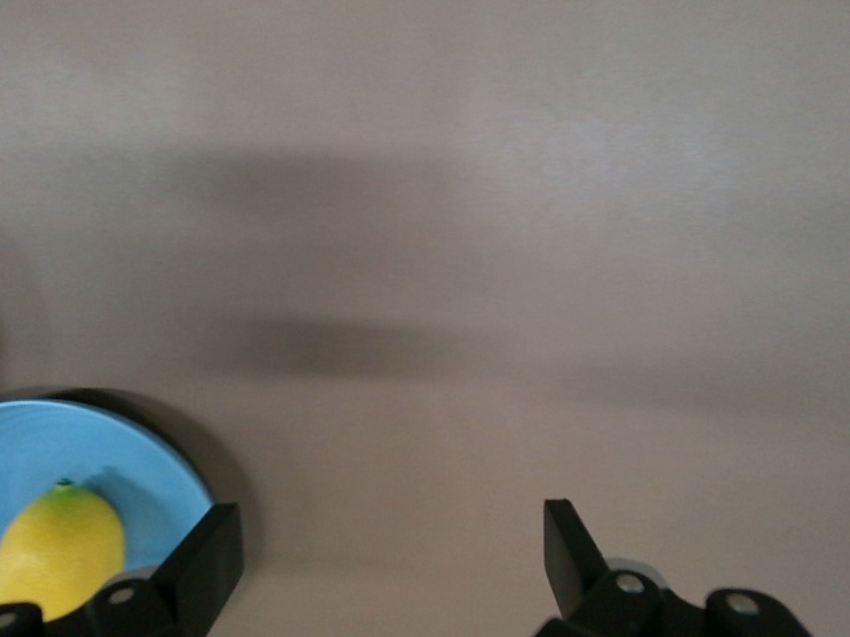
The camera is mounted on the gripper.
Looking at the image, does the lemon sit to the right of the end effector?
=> No
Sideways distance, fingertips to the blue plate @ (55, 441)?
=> 22.4 centimetres to the left
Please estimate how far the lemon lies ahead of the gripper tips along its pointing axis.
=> 11.9 centimetres
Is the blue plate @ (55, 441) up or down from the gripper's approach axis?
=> Down
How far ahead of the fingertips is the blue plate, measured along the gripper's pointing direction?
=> 15.8 centimetres
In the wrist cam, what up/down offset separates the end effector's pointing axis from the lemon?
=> 8.2 centimetres down
